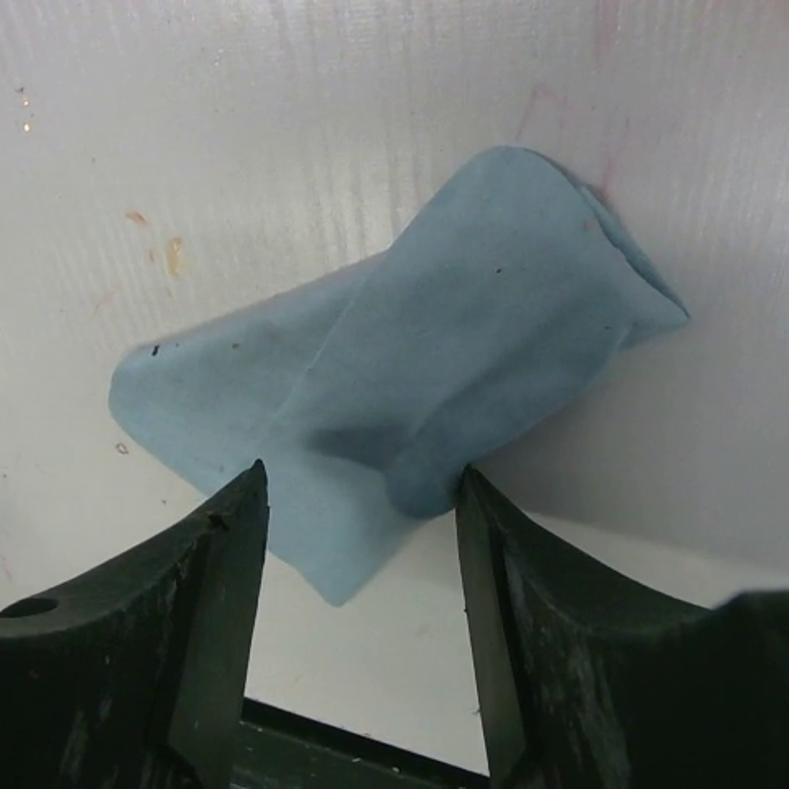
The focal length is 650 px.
Prompt: how far do the fingers have to go forward to get to the crumpled light-blue cloth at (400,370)
No need to be exact. Say it as you would aloud.
Response: thirteen millimetres

Prompt: Relative to my fingertips, how far to the side is the crumpled light-blue cloth? No need to be exact. Say it as you would aloud.
Response: nine millimetres right

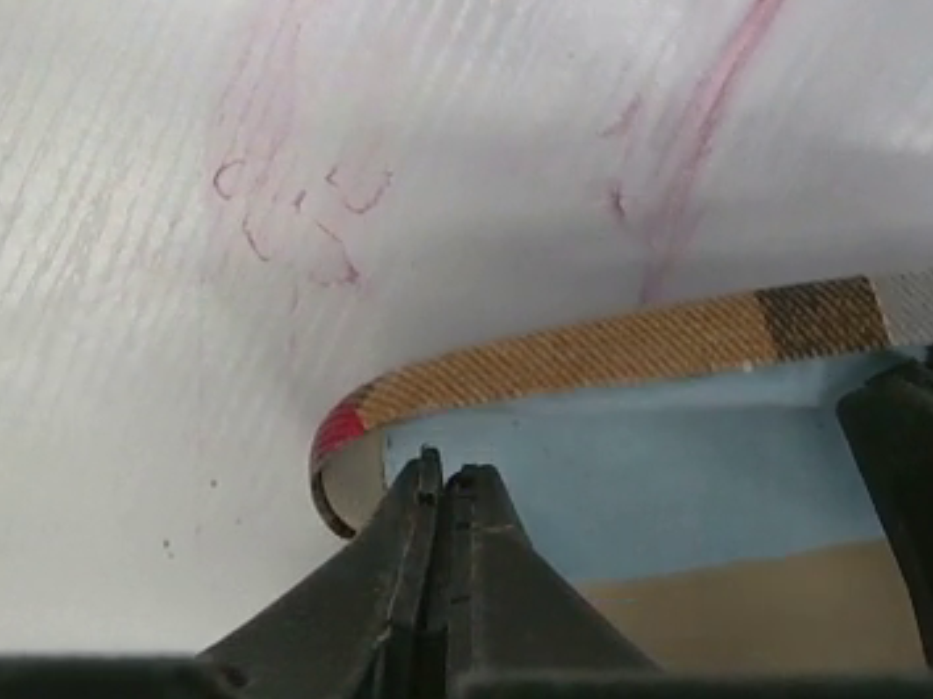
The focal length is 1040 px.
Prompt: how far do the fingers have to go forward to get to the open plaid case at (702,344)
No need to be exact. Say it as you would aloud.
Response: eleven millimetres

Prompt: Relative to my fingertips, how far to the side is the open plaid case at (702,344)? No need to be exact. Say it as you would aloud.
Response: thirty-four millimetres right

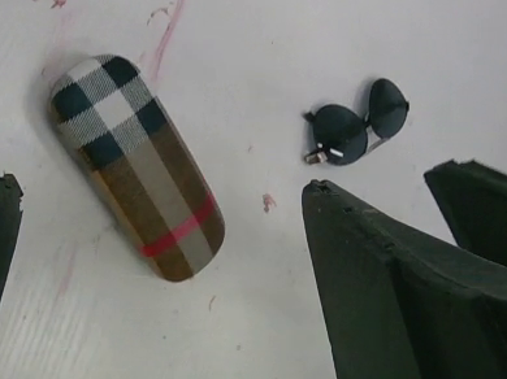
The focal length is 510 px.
Prompt: how far do the fingers have to go forward to get to the plaid tan-and-black case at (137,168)
No need to be exact. Say it as you would aloud.
Response: ninety-three millimetres

Prompt: Relative to my fingertips, how far to the side is the plaid tan-and-black case? No need to be exact. Say it as you would aloud.
Response: twenty-two millimetres left

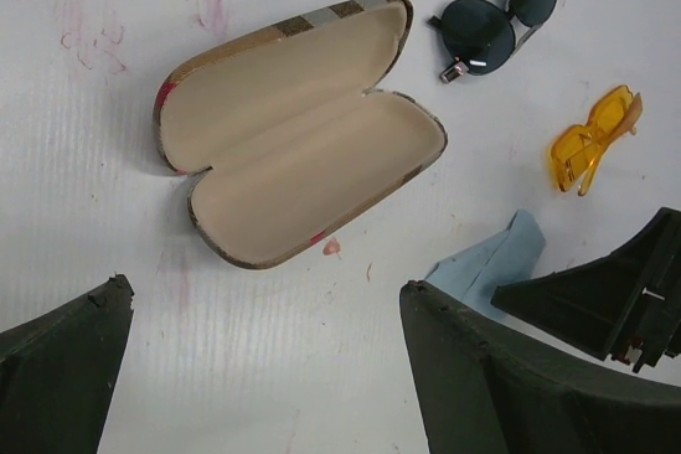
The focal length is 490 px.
Prompt: how far do the fingers have to go forward to get to the open plaid tan-lined case at (298,132)
No need to be exact. Say it as you would aloud.
Response: one hundred forty millimetres

Prompt: Relative to my fingertips, how far to the side is the open plaid tan-lined case at (298,132)? No need to be exact. Say it as you would aloud.
Response: twelve millimetres right

